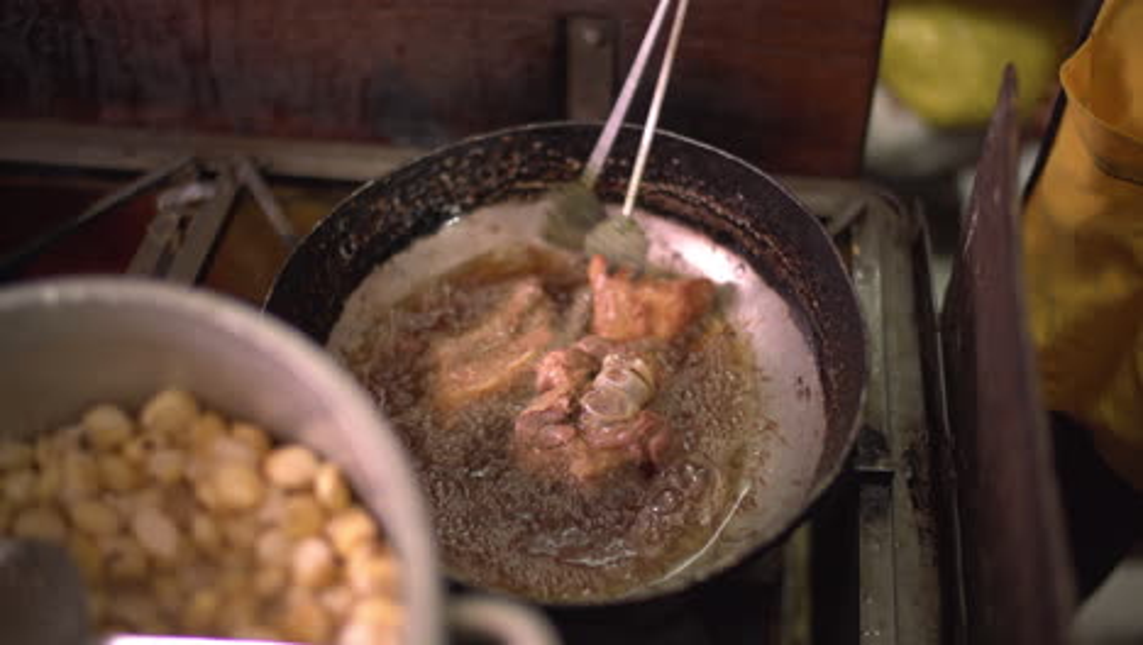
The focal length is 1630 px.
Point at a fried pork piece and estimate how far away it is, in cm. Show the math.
Position in the image: (592, 414)
Opposite edges: (516, 448), (653, 384)
Size in the image = √((653 - 516)² + (448 - 384)²) = 151 px
Actual size ≈ 8.6 cm
Depth = focal length · actual size / size in the image = 1630 · 8.6 / 151 = 92.8 cm
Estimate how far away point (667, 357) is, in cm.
98.6
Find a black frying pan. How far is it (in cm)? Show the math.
Position in the image: (682, 238)
Opposite edges: (370, 184), (863, 379)
Size in the image = √((863 - 370)² + (379 - 184)²) = 530 px
Actual size ≈ 32.7 cm
Depth = focal length · actual size / size in the image = 1630 · 32.7 / 530 = 100.6 cm
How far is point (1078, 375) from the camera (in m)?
1.07
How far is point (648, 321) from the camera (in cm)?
98.9
